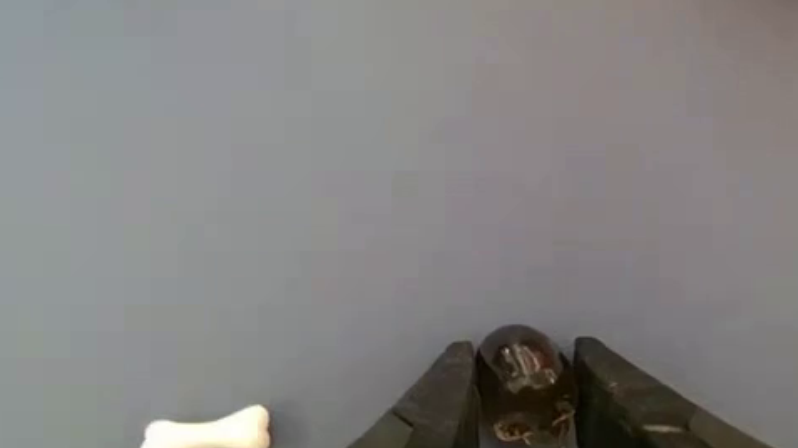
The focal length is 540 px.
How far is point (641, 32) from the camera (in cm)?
11.5
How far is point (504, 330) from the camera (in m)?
0.10
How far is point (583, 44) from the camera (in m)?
0.12
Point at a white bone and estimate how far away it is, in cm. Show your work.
Location: (240, 435)
Opposite edges: (141, 447), (267, 428)
Apparent size = √((267 − 141)² + (447 − 428)²) = 127 px
Physical size ≈ 2.4 cm
Depth = focal length × physical size / apparent size = 540 × 2.4 / 127 = 10.2 cm
